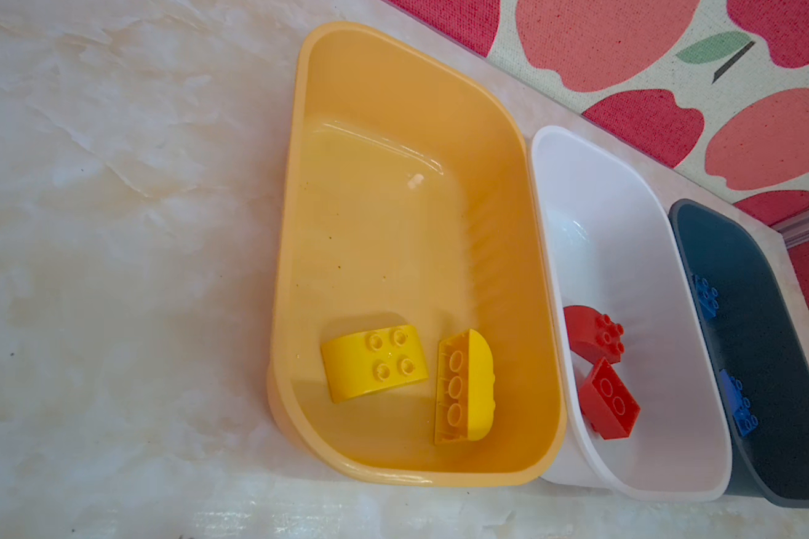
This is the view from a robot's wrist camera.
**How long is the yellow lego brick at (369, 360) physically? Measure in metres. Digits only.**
0.059

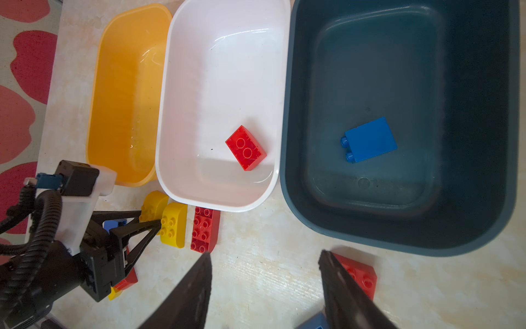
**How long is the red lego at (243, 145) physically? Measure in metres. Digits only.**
0.051

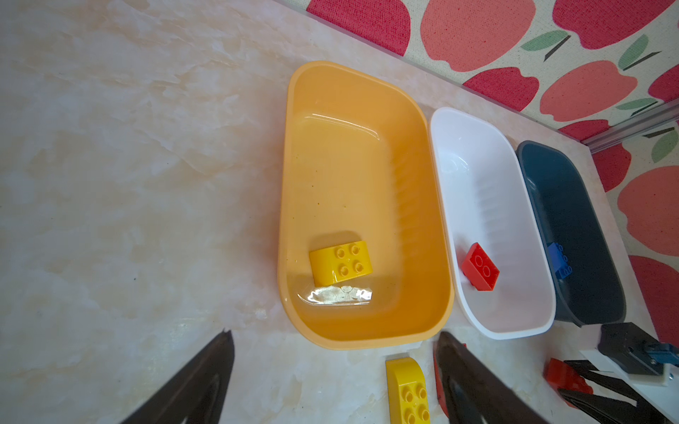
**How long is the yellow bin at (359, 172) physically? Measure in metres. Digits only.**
0.244

